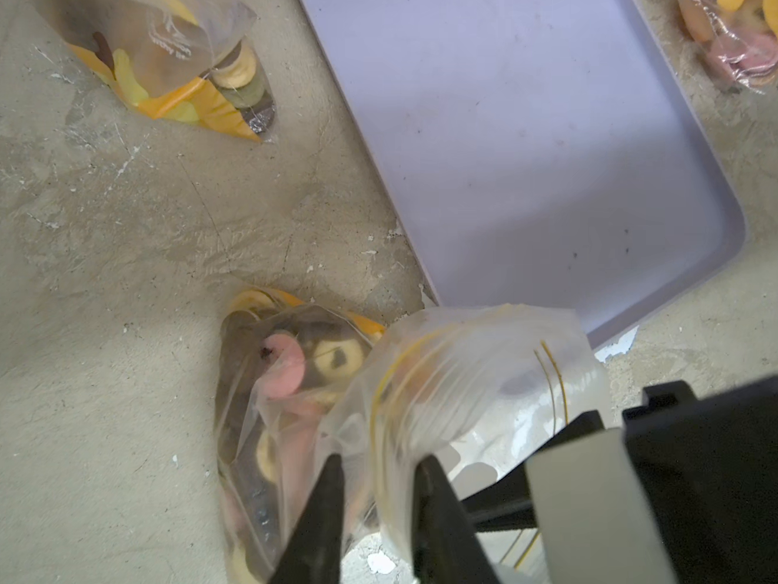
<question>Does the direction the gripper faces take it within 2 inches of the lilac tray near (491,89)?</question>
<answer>Nope</answer>
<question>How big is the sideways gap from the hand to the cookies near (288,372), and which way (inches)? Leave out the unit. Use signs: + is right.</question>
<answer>-1.9</answer>
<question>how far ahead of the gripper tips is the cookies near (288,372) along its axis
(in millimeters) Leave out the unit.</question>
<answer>96</answer>
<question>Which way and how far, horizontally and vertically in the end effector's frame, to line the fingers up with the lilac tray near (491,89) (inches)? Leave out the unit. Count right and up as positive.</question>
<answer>(3.4, 2.2)</answer>
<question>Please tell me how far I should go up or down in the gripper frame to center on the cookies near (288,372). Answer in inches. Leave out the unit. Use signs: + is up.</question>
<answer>-2.2</answer>
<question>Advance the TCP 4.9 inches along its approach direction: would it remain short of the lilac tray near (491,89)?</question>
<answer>Yep</answer>
